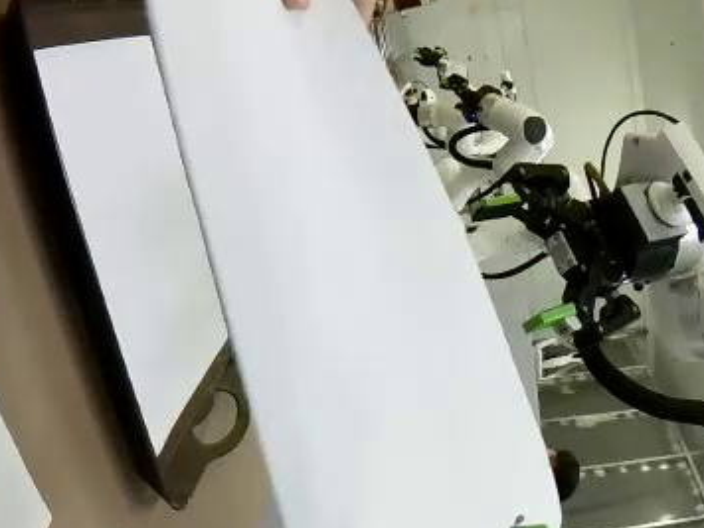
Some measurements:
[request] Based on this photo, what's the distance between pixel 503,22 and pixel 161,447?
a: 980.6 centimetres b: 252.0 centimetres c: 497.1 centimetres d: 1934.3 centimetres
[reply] c
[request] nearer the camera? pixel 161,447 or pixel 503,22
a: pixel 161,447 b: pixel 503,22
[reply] a
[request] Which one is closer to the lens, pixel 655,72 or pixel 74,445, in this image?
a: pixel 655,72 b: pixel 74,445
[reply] b
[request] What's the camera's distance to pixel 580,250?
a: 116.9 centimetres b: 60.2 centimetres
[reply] b
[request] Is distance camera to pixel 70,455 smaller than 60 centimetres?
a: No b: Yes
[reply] b
